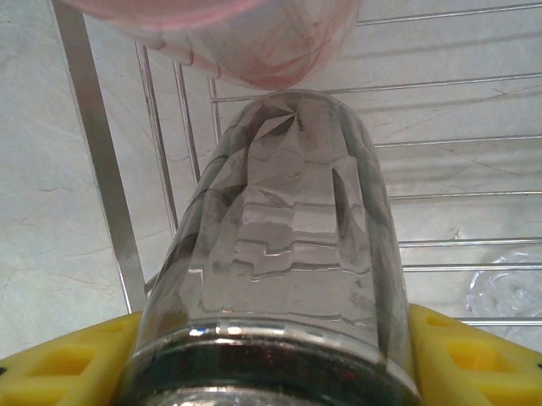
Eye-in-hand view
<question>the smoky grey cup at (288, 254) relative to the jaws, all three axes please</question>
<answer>0.4 cm to the right, 3.1 cm up and 0.9 cm back</answer>
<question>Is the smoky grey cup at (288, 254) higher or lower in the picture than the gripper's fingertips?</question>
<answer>higher</answer>
